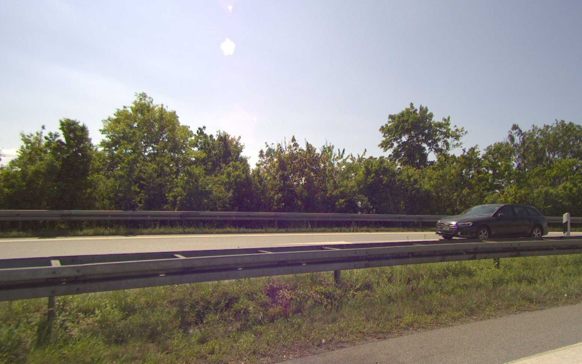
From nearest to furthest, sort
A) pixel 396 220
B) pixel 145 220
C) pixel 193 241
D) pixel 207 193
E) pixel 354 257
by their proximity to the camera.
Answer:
pixel 354 257 < pixel 193 241 < pixel 145 220 < pixel 207 193 < pixel 396 220

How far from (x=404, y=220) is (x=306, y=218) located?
5.38 m

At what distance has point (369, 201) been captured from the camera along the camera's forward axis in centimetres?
2121

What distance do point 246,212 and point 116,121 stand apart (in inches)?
452

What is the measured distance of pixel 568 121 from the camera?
36.7m

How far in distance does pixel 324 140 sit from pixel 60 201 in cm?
1862

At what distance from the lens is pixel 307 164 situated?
2031 centimetres

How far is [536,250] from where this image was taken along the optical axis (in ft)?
25.7

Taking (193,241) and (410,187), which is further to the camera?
(410,187)

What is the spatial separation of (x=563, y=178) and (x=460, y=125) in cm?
778

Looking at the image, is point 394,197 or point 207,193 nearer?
point 207,193

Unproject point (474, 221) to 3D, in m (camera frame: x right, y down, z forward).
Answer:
(6.92, 1.46, 14.20)

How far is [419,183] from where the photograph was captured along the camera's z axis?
22.2m

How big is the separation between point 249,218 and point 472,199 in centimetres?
1401

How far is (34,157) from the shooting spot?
15.1 metres

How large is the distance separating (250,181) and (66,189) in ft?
27.5

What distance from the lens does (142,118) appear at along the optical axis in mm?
19919

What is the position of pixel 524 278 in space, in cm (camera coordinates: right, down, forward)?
(421, 169, 679)

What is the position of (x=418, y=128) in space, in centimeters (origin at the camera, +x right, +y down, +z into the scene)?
(968, -386, 2866)

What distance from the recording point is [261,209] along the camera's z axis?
1893 cm

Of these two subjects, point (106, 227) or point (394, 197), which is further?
point (394, 197)

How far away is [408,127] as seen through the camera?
94.4 ft

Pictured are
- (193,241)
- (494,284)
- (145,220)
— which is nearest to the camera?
(494,284)
